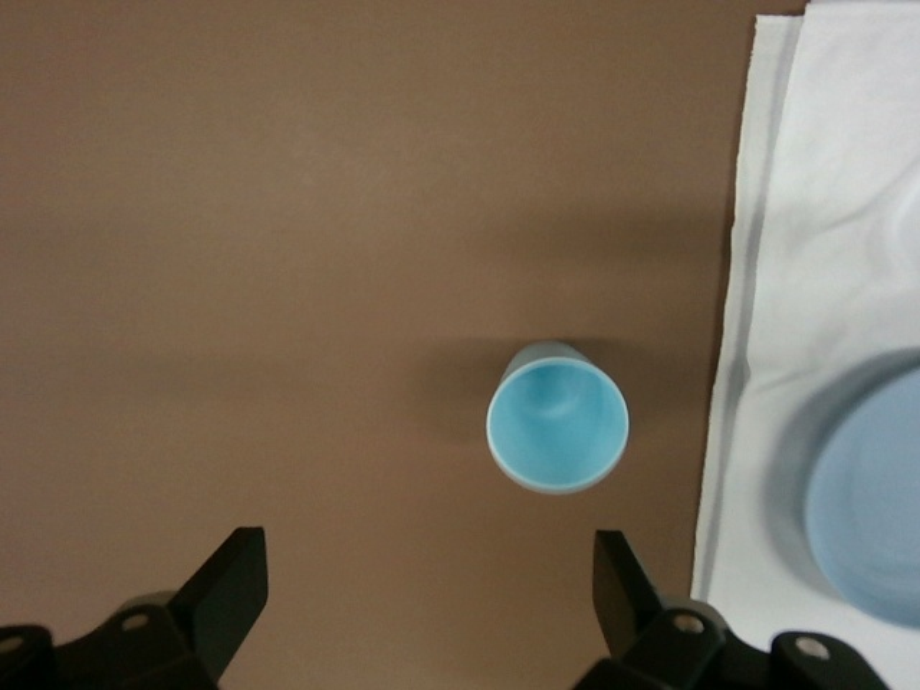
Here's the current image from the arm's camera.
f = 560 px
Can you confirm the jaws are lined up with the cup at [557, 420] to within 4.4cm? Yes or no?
No
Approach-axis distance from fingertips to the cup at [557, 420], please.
21.3cm
